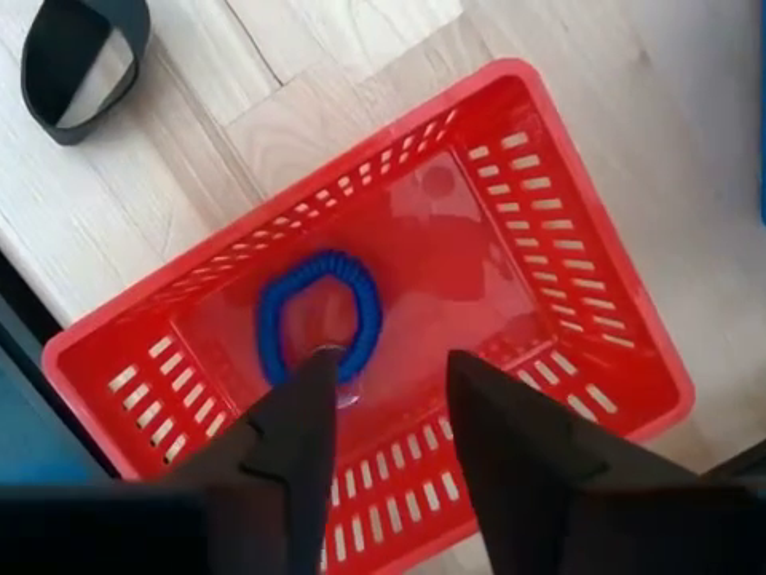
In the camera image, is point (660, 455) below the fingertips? Yes.
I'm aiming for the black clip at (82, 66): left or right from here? Left.
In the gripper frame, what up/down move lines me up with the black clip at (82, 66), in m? Up by 0.064 m.
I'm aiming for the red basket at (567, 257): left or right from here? Right.
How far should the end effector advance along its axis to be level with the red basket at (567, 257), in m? 0.058 m.
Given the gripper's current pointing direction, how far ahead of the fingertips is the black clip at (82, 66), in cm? 9.7 cm.
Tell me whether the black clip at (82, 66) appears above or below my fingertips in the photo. Above.
